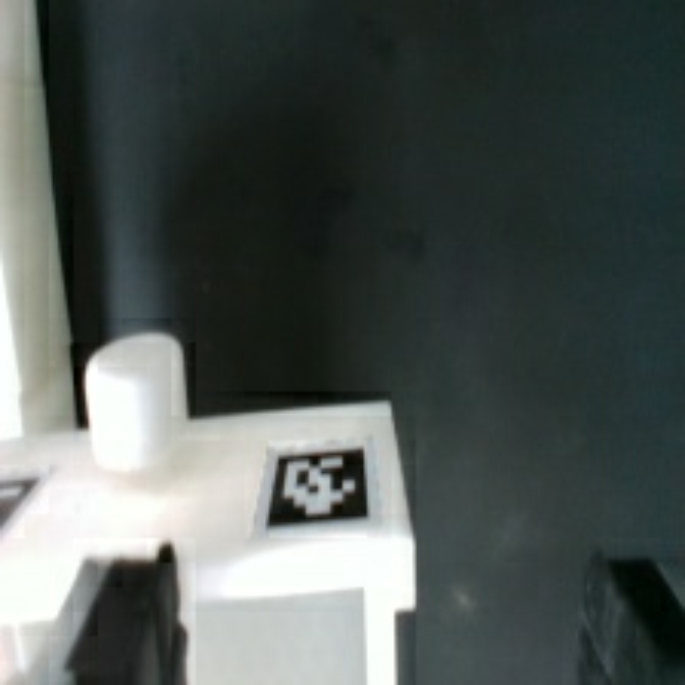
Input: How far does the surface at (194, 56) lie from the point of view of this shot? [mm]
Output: 162 mm, roughly.
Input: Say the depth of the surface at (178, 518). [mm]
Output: Approximately 97 mm.
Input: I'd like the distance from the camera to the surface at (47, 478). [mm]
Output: It's about 111 mm away.
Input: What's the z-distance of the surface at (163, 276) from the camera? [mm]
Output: Somewhere near 172 mm.
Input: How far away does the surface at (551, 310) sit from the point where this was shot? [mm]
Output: Roughly 176 mm.
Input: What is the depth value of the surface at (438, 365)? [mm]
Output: The depth is 179 mm.
